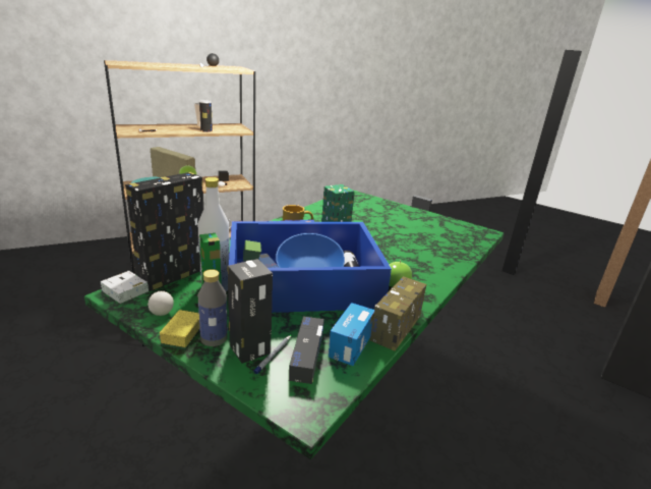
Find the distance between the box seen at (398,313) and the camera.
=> 0.948 meters
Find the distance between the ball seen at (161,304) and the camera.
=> 1.005 meters
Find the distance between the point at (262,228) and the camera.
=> 1.288 meters
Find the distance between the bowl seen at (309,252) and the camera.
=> 1.226 meters
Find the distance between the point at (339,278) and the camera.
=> 1.070 meters
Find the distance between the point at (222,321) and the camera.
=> 0.935 meters
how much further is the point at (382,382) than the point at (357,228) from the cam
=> 0.802 meters
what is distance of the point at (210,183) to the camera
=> 1.031 meters
